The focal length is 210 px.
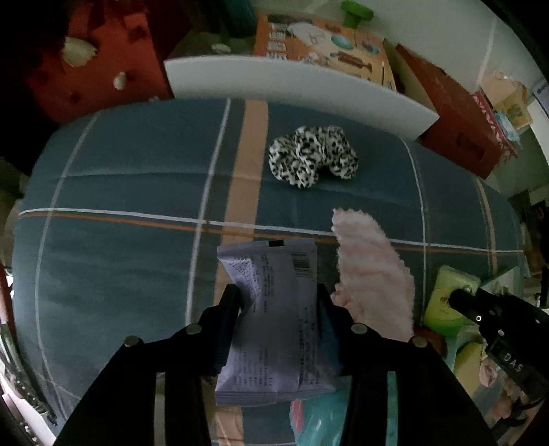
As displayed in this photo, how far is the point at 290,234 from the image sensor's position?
178mm

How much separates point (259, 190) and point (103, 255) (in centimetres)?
15.9

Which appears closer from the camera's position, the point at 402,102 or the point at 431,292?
the point at 431,292

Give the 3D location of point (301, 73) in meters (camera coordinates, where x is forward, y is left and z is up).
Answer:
(0.199, -0.034, 0.198)

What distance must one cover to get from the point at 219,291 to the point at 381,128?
314 mm

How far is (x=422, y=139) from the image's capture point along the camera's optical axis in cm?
31.0

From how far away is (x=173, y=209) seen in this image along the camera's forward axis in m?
0.17

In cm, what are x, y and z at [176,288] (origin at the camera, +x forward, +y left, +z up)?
(15.5, 7.9, -4.2)

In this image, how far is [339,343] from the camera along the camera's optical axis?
0.228 feet

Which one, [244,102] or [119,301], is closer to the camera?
[119,301]

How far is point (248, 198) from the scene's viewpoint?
0.18m

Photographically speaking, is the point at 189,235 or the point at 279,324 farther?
the point at 189,235

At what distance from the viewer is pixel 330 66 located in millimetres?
229

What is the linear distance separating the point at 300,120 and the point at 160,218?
0.18 meters

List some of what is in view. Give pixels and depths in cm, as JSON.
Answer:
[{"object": "plaid blue cloth", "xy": [120, 206], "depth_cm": 15.9}]

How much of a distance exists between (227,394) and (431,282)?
0.23 meters

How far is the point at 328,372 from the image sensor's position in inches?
3.21

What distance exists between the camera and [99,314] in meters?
0.13
